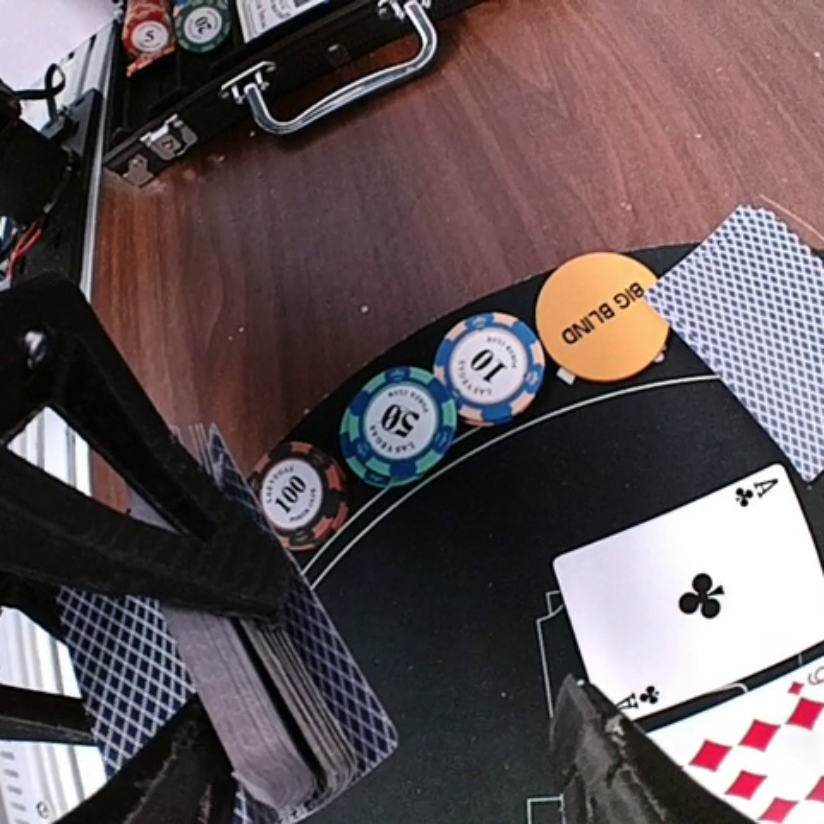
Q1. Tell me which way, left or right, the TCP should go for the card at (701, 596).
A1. Right, no doubt.

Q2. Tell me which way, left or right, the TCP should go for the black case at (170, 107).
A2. Left, no doubt.

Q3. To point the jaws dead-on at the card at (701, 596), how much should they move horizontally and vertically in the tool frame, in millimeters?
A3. Aligning the claw with the card at (701, 596) in the end effector's frame takes 98 millimeters to the right and 33 millimeters down.

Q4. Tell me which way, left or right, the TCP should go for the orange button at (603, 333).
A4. Right, no doubt.

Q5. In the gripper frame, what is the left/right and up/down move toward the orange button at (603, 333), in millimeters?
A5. It's 73 millimeters to the right and 33 millimeters up in the gripper's frame.

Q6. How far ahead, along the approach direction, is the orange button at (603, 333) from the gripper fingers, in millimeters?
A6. Approximately 124 millimeters.

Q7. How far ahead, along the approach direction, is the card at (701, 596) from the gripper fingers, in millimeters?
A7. That'd be 62 millimeters.

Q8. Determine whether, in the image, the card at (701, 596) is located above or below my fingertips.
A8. The card at (701, 596) appears above the fingertips in the image.

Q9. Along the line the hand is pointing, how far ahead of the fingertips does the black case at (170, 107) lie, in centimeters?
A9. 26.2 centimeters in the pointing direction.

